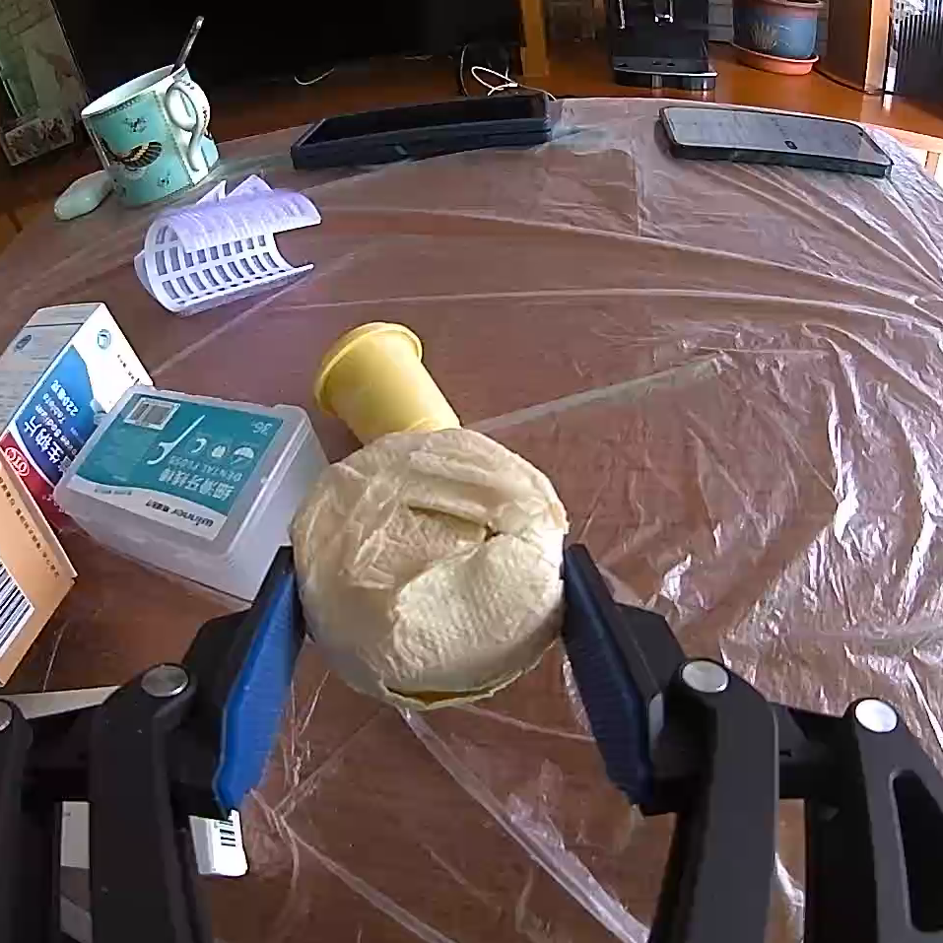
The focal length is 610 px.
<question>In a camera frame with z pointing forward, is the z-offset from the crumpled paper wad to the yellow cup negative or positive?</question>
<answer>positive</answer>
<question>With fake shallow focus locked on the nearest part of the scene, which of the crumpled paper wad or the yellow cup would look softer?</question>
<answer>the yellow cup</answer>
